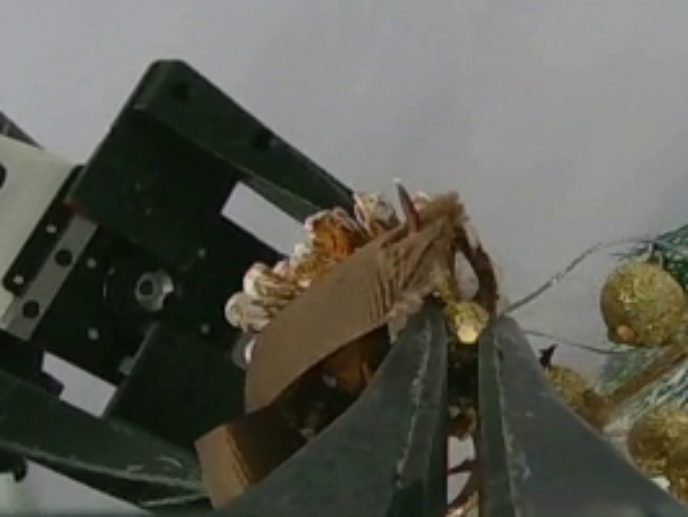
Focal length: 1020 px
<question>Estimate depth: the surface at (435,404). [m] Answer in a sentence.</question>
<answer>The estimated depth of the surface at (435,404) from the camera is 0.112 m.</answer>
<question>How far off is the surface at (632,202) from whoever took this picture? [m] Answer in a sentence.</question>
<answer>From the look of it, the surface at (632,202) is 0.902 m from the camera.</answer>
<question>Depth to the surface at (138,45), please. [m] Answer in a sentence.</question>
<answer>The camera is separated from the surface at (138,45) by 0.751 m.</answer>
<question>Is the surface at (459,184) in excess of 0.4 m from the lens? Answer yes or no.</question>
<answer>Yes</answer>
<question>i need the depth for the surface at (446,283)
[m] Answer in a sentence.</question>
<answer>Relative to the camera, the surface at (446,283) sits at a depth of 0.147 m.</answer>
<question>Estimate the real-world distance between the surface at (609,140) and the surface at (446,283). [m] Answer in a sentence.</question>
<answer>The vector from the surface at (609,140) to the surface at (446,283) has a length of 0.764 m.</answer>
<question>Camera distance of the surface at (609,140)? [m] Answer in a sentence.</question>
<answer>Seen from the camera, the surface at (609,140) lies at a depth of 0.871 m.</answer>
